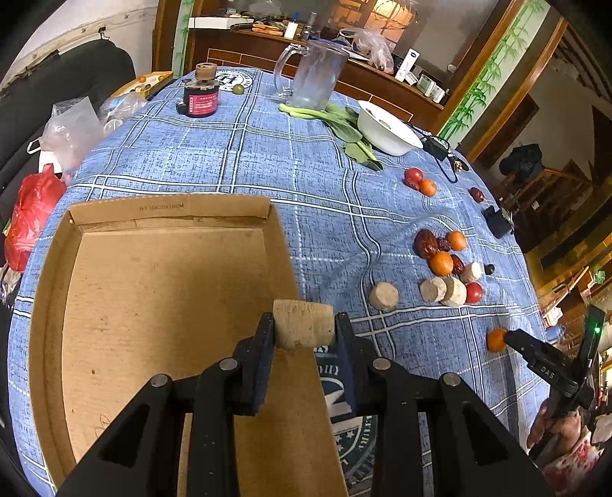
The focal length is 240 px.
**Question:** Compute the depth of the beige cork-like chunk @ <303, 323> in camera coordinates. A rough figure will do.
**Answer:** The depth is 11 centimeters.

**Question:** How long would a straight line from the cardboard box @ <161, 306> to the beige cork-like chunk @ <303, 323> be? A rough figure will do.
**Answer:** Looks like 12 centimeters.

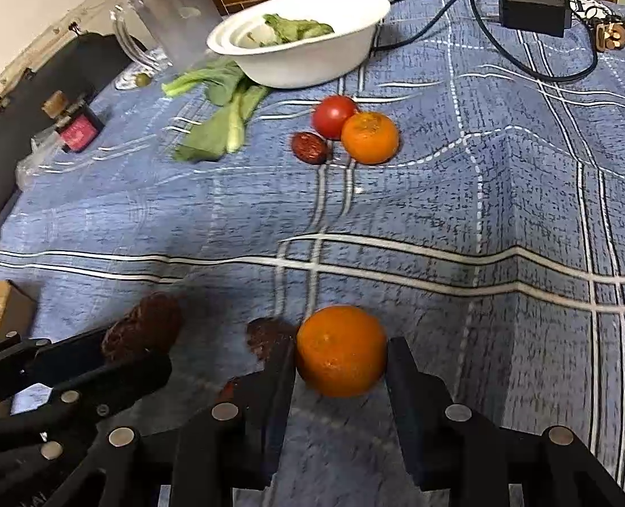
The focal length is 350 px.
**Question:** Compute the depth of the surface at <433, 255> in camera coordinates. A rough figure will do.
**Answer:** The depth is 15 centimeters.

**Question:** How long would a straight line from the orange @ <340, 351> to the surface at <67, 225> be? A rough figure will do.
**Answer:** Looks like 32 centimeters.

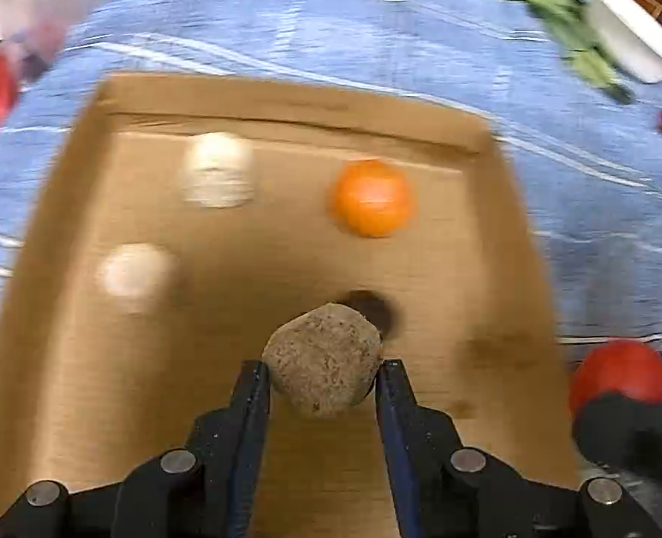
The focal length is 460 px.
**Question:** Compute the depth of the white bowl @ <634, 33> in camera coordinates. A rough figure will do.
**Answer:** The depth is 32 centimeters.

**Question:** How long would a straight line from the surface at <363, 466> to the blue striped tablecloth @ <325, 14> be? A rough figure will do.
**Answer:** Looks like 30 centimeters.

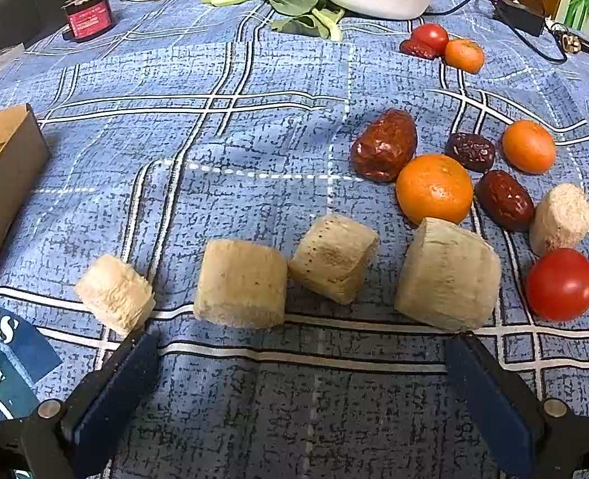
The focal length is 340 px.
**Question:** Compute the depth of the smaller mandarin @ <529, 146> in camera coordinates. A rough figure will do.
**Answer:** The depth is 15 centimeters.

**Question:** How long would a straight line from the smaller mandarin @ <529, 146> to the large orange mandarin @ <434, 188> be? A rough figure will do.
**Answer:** Looks like 8 centimeters.

